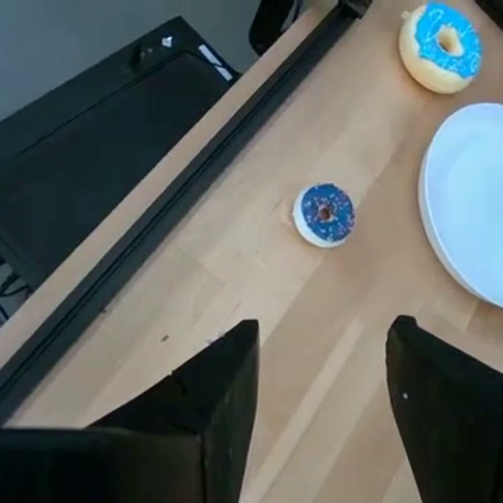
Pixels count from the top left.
If the photo is cropped starting at the lower edge, would the light-blue-frosted donut @ <443, 41> be removed before the tiny blue donut @ <323, 214>?
no

Sweeping your eyes across this photo in one direction, from which side, right or left, should you start so that the tiny blue donut @ <323, 214> is seen before the light-blue-frosted donut @ <443, 41>?
left

Is it untrue that the light-blue-frosted donut @ <443, 41> is not left of the tiny blue donut @ <323, 214>?
no

